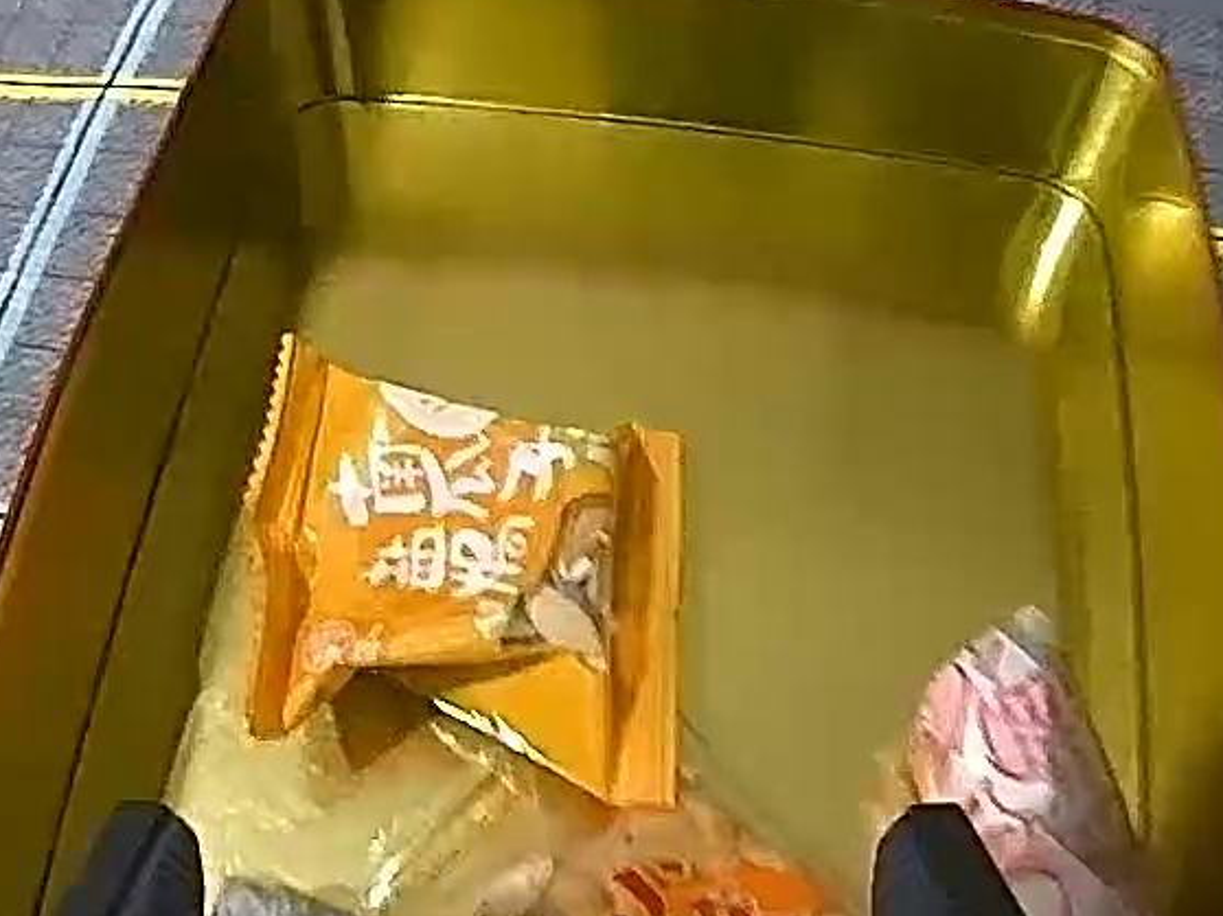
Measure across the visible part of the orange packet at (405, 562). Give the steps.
Actual size ≈ 6.8 cm
Endpoints: (242, 529), (680, 618)
Size in pixels = sqrt((680 - 242)^2 + (618 - 529)^2) = 447 px
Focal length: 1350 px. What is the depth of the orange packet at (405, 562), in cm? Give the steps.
Distance = focal length * actual size / size in pixels = 1350 * 6.8 / 447 = 20.5 cm
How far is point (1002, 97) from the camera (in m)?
0.247
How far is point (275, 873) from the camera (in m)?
0.203
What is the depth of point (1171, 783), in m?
0.192
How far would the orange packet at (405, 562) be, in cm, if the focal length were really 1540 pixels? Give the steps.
Distance = focal length * actual size / size in pixels = 1540 * 6.8 / 447 = 23.4 cm
